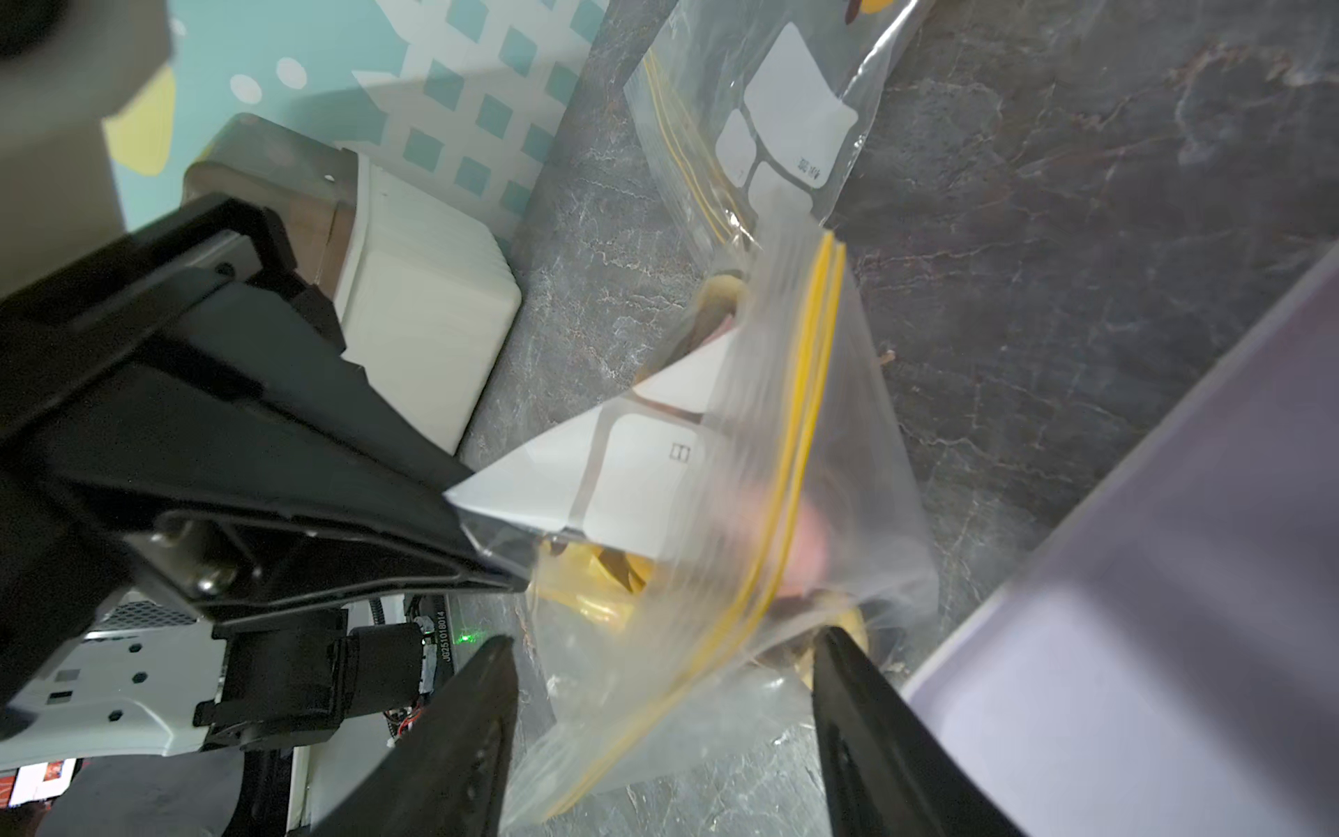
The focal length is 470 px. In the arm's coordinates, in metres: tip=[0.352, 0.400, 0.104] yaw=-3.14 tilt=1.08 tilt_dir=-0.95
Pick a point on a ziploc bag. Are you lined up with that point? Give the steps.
Ziploc bag: at (755, 85)
Where the gripper would land, going straight down: (866, 640)
Offset right in the image ≈ 0.002 m
Offset up in the image ≈ 0.191 m
Image right, in the arm's axes = (cos(yaw), sin(yaw)) = (cos(-3.14), sin(-3.14)) = (-1.000, -0.002)
Image up, in the arm's axes = (-sin(yaw), cos(yaw)) = (0.002, -1.000)
Move = offset right × image right + offset up × image up = 0.002 × (-1.000, -0.002) + 0.191 × (0.002, -1.000) = (-0.002, -0.191) m
Target = tip + move = (0.352, 0.400) + (-0.002, -0.191) = (0.350, 0.209) m
Length of the move = √((-0.002)² + (-0.191)²) = 0.191 m
Lined up (within 0.02 m)? 0.191 ≥ 0.02, so no
